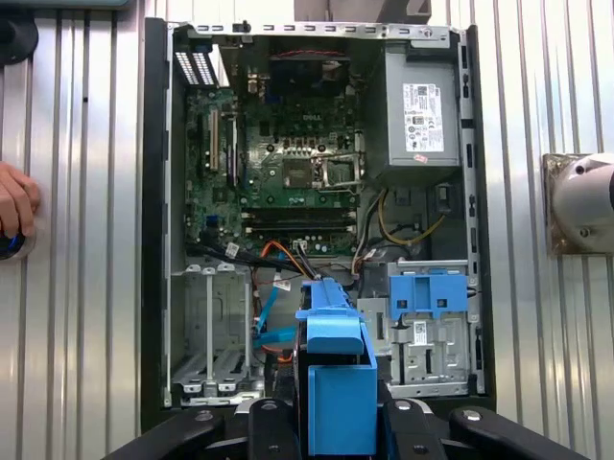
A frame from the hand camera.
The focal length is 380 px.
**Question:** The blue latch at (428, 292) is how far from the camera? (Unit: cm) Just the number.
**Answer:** 39.8

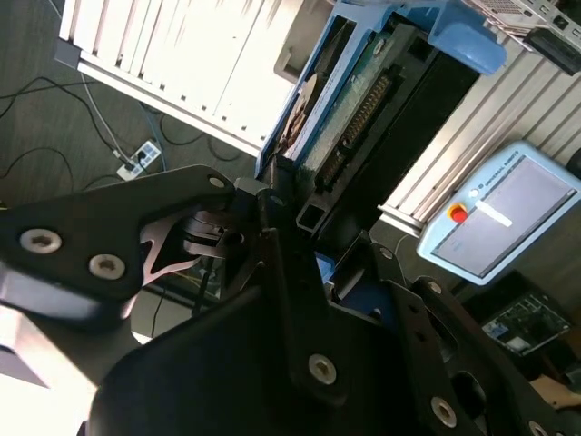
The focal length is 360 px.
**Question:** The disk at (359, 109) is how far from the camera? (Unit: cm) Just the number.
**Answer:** 11.5

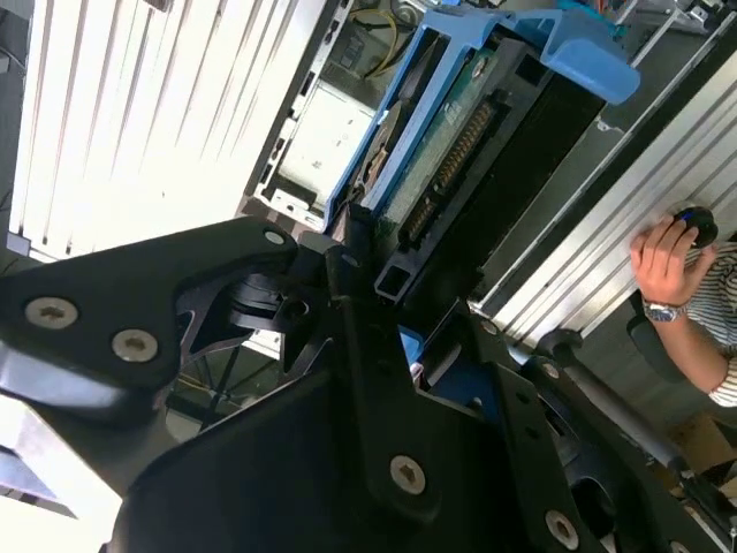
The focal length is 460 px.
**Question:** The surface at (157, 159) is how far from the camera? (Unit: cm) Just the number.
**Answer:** 69.9

